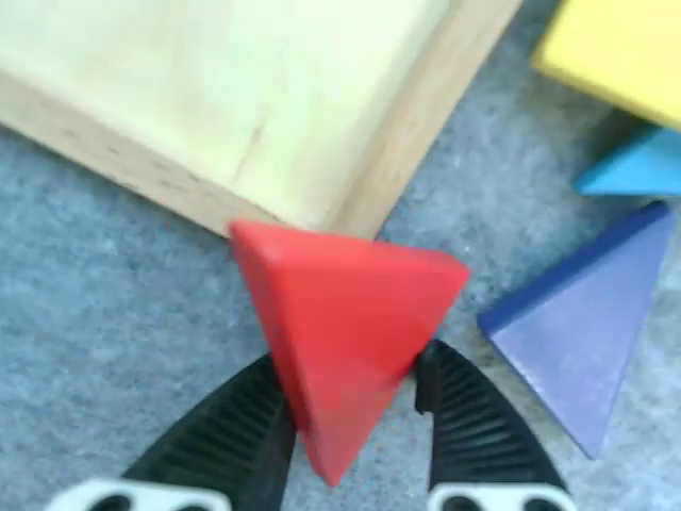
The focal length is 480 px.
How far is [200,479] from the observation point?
78 mm

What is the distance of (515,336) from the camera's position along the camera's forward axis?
4.20 inches

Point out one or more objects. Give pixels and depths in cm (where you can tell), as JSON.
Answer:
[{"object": "tray", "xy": [426, 117], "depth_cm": 8.8}, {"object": "red tri", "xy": [347, 310]}]

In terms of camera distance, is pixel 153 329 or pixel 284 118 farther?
pixel 153 329

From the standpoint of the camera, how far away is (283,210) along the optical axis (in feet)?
0.342

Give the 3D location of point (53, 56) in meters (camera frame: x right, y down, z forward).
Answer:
(-0.058, -0.039, 0.093)

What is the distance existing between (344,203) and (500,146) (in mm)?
34

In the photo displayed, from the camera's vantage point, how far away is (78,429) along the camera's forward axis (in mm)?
130

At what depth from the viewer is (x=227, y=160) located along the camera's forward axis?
0.329 ft

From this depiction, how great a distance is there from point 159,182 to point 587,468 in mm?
130

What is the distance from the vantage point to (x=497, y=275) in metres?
0.110

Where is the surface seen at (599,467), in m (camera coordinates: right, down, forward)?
(0.067, 0.057, 0.130)

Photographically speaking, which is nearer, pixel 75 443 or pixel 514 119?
pixel 514 119

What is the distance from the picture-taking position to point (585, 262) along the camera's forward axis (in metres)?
0.104

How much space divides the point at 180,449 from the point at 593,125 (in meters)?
0.099

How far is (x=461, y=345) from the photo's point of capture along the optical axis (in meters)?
0.117
